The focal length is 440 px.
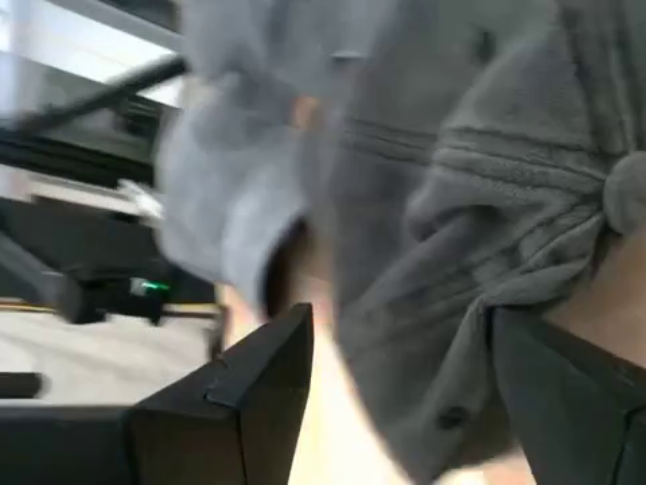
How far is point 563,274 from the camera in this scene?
10.4 centimetres

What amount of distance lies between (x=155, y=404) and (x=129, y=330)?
2699mm

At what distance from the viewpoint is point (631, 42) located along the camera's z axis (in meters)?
0.111

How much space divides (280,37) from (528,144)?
211mm

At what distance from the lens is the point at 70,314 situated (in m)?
0.684

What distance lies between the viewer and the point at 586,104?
0.111 metres

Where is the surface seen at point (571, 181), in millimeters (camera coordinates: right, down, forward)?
(65, -16, 107)

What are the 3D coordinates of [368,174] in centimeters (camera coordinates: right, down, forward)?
(1.6, -2.4, 15.1)

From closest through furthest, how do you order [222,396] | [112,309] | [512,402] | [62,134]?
[222,396] < [512,402] < [62,134] < [112,309]

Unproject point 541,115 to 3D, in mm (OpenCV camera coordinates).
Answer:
(59, -34, 111)

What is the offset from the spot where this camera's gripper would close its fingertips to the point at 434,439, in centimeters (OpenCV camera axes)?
(1.2, 3.6, 0.9)

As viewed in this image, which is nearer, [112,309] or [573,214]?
[573,214]

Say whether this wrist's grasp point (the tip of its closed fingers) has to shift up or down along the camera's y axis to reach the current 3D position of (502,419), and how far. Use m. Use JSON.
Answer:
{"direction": "down", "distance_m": 0.032}

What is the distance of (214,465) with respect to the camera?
0.053 m

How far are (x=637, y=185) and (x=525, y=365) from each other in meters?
0.062

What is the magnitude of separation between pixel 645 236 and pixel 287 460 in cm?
11.6

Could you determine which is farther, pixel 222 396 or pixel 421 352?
pixel 421 352

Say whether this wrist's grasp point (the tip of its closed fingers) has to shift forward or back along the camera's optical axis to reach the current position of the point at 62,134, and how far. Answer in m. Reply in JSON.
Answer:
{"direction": "forward", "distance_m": 0.428}

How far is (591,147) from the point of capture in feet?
0.359

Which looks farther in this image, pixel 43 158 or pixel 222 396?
pixel 43 158

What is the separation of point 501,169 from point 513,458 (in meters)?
0.096

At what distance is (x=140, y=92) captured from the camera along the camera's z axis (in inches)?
20.36

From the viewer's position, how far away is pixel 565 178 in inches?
4.24

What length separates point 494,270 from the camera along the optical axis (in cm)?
11.1

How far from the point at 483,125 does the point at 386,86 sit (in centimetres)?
4.7

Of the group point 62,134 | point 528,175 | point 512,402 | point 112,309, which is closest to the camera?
point 512,402

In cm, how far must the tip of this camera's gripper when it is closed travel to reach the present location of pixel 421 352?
1.8
